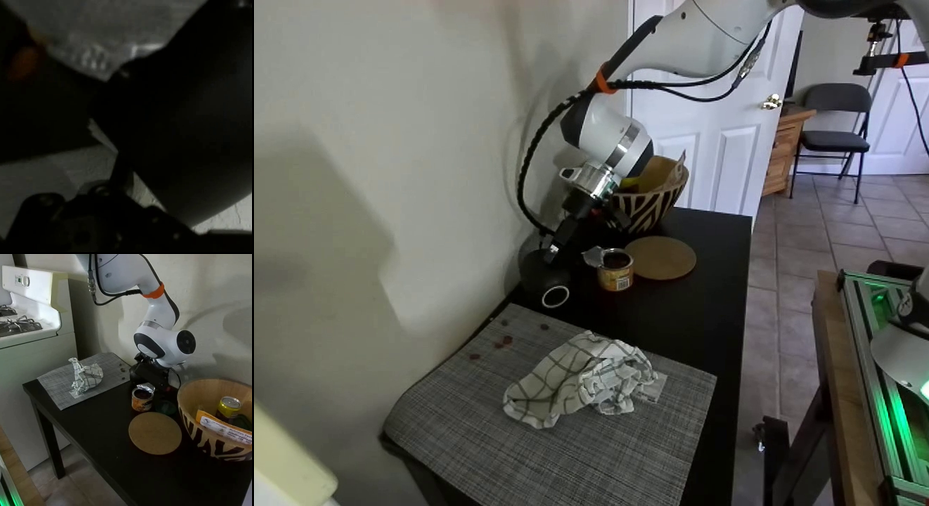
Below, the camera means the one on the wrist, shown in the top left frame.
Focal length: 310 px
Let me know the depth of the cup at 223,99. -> Maybe 4.9 inches.
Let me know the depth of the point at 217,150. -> Maybe 5.1 inches.
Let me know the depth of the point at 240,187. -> Maybe 5.6 inches.
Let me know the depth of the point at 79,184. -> Maybe 9.0 inches.
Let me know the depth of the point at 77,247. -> Maybe 4.6 inches.
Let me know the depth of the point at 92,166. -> Maybe 9.6 inches.
